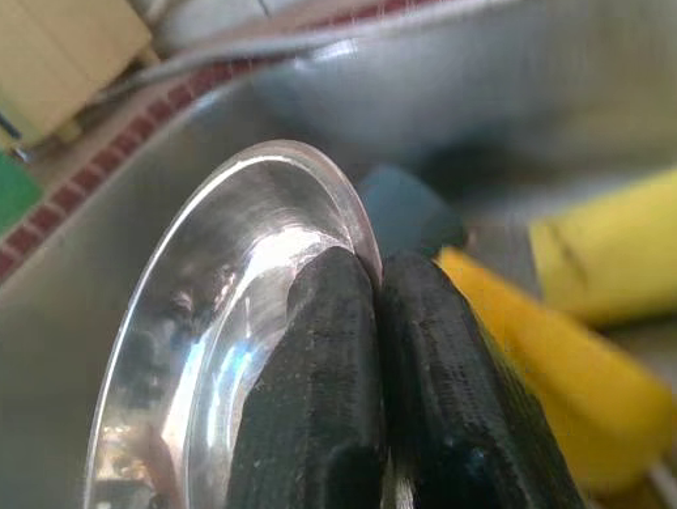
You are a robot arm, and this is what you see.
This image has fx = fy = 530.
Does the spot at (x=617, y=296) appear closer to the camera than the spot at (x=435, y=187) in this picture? yes
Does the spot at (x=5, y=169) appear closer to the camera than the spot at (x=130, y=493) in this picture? no
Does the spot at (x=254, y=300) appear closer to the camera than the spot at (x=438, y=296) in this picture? no
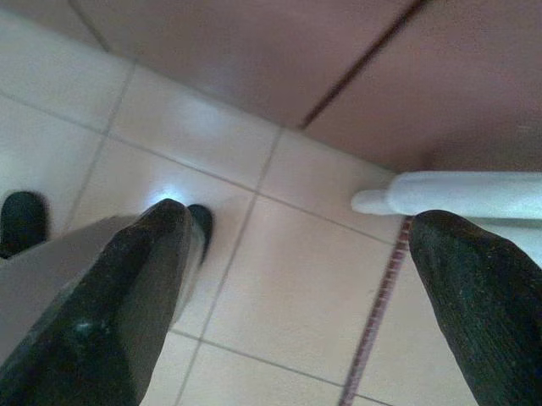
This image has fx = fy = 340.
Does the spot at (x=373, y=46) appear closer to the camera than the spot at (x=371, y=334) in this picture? yes
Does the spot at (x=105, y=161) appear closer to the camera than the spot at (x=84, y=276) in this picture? no
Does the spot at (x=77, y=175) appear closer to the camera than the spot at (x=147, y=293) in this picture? no
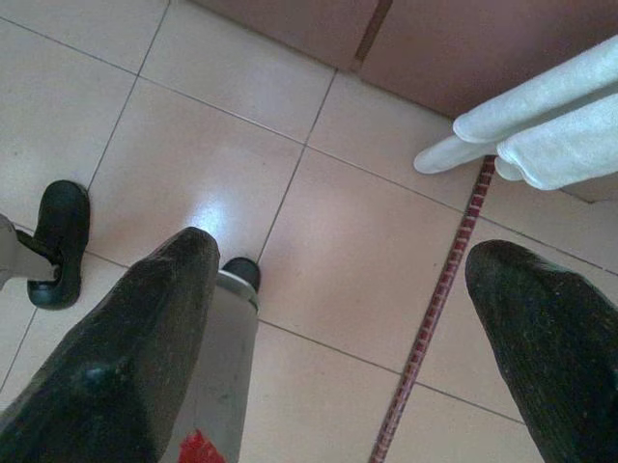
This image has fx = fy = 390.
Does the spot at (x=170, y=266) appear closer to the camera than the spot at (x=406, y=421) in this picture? yes
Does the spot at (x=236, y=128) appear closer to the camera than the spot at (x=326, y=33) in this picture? no
